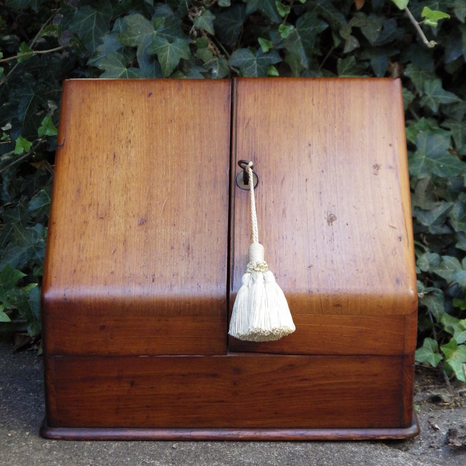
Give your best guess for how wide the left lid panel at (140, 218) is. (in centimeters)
approx. 18 centimeters

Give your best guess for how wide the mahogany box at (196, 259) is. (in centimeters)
approx. 40 centimeters

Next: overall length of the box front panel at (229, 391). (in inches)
approx. 14 inches

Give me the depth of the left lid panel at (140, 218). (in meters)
approx. 0.89 meters

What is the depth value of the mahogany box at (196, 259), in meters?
approx. 0.88 meters

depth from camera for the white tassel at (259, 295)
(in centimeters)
approx. 83 centimeters

